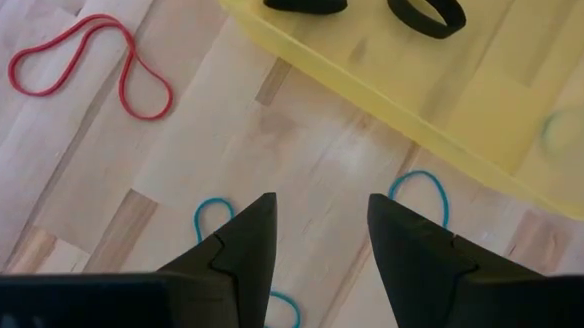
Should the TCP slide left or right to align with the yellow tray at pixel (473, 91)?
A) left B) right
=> B)
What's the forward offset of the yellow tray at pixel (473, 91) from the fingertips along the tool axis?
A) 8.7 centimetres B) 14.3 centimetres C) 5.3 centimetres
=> B)
